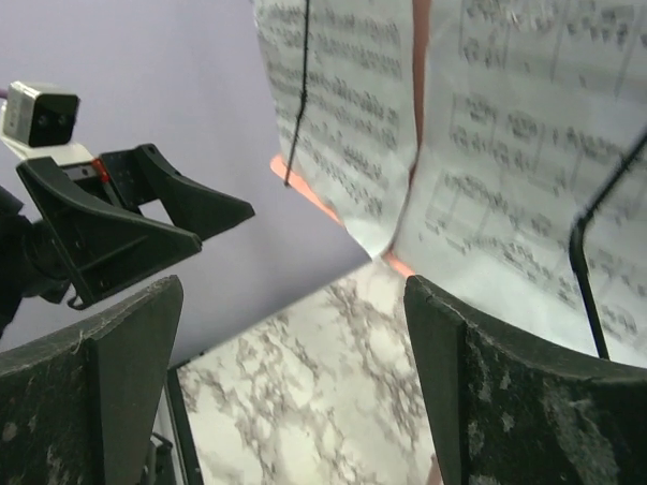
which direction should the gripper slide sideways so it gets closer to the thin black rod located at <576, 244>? right
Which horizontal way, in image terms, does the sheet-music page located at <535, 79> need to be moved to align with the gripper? left
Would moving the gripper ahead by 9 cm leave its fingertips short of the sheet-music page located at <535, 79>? No.
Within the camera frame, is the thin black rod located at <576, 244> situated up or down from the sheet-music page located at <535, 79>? down
